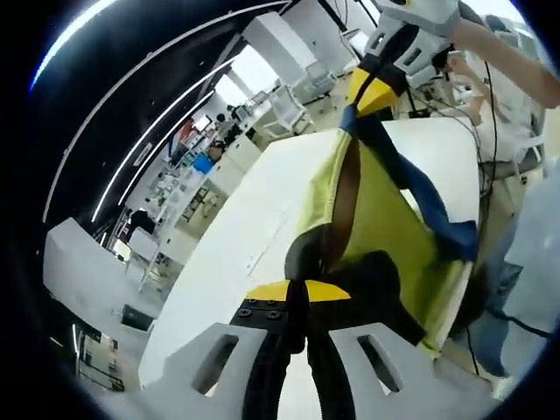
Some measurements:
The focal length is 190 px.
Between the point at (372, 183) and the point at (317, 80), the one lying at greater depth is the point at (317, 80).
A string stretched from the point at (279, 65) to the point at (317, 80) would measure 4.4 ft.
Judging by eye, the point at (279, 65) is 11.6 ft from the camera.
Weighing the point at (257, 52) against the point at (402, 199) for camera distance, the nearer is the point at (402, 199).
The scene depth at the point at (220, 122) is 12.6 ft.
Measured in 3D, the distance from the point at (372, 183) to the point at (160, 238) is 8.9 ft.
The point at (160, 238) lies at roughly 6.7 ft from the camera.
